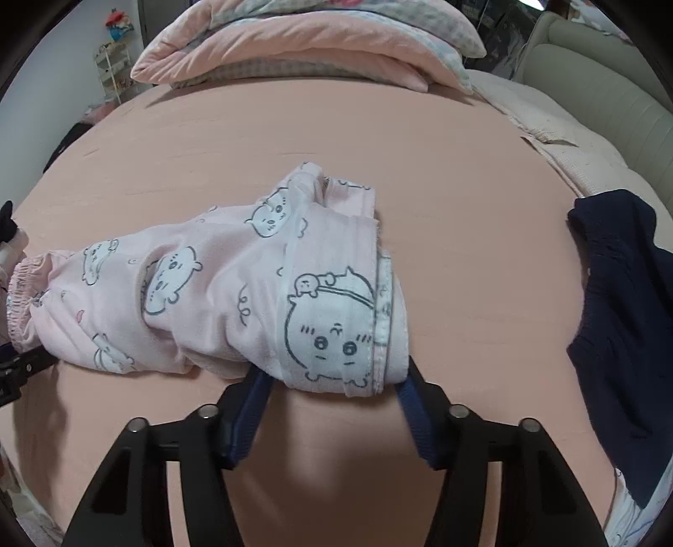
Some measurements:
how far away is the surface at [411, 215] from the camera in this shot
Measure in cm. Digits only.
19
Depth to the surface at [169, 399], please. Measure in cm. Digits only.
12
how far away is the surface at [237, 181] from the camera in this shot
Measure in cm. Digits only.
22
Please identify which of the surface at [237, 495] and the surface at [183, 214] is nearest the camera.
surface at [237, 495]
